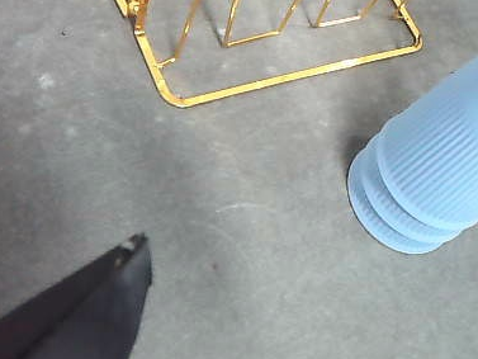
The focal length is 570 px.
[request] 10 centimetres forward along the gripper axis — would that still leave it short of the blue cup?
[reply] yes
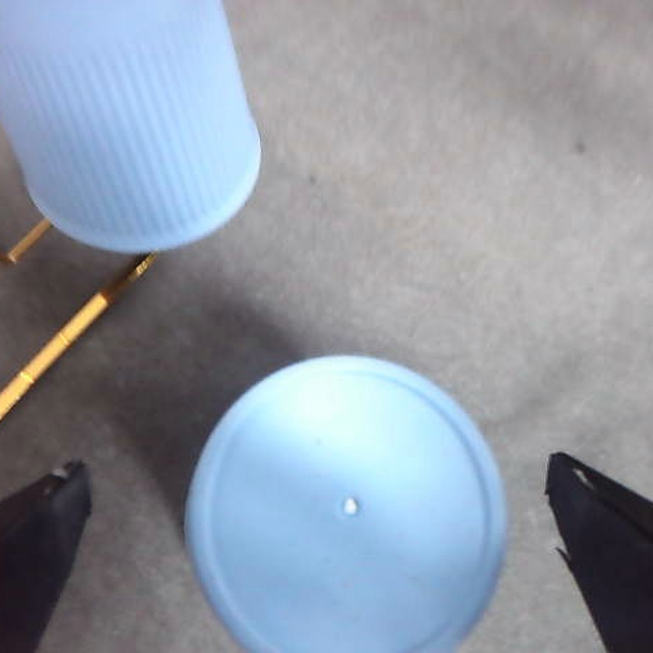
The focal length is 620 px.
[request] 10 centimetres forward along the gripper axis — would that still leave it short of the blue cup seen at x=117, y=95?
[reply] no
